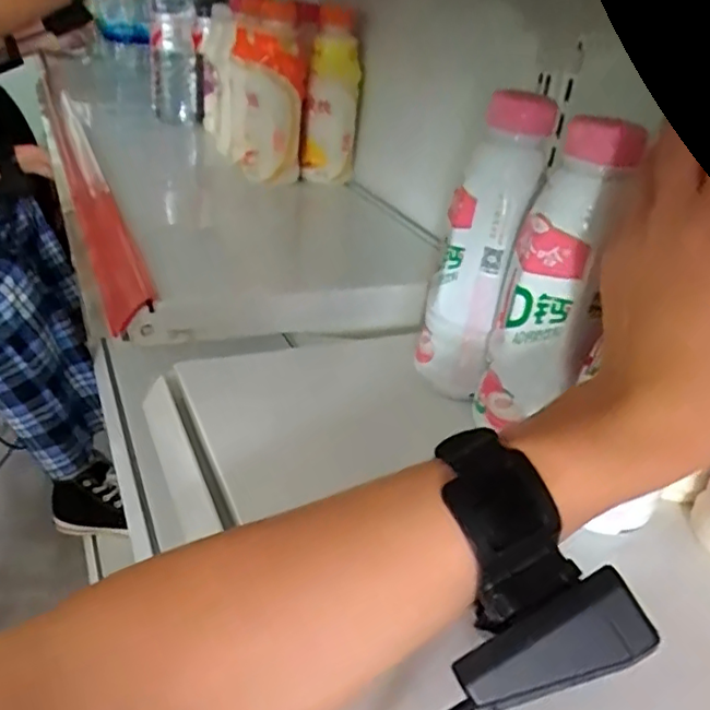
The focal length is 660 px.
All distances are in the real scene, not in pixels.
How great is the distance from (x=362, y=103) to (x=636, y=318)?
0.587 metres

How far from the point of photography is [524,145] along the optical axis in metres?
0.375

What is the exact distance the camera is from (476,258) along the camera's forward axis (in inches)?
15.76

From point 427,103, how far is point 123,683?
2.403 ft

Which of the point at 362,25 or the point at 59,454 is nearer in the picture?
the point at 362,25

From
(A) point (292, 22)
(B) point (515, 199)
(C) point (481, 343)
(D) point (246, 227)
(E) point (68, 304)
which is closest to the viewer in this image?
(B) point (515, 199)

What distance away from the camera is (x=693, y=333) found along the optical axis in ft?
0.758

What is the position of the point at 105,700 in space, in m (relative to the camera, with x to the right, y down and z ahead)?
(-0.082, 0.114, 0.216)

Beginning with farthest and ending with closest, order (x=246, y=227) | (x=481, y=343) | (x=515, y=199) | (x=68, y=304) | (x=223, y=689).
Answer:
(x=68, y=304), (x=246, y=227), (x=481, y=343), (x=515, y=199), (x=223, y=689)

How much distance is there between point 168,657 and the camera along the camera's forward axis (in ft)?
0.734

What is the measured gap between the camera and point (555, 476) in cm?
23.7

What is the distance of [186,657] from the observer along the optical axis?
0.224 meters

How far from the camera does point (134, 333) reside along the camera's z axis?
474 millimetres

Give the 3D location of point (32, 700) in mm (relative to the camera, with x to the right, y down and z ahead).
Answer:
(-103, 110, 210)

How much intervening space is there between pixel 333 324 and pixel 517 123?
0.753ft

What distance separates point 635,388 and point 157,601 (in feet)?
0.621

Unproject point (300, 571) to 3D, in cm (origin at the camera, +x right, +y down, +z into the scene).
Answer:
(-2.0, 7.9, 23.9)

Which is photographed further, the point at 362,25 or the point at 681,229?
the point at 362,25

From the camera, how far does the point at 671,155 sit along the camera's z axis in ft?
0.811

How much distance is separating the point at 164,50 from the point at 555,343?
74.5 centimetres

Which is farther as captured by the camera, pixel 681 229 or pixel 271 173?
pixel 271 173

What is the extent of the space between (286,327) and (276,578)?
1.009 ft

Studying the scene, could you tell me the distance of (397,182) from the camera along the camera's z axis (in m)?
0.851
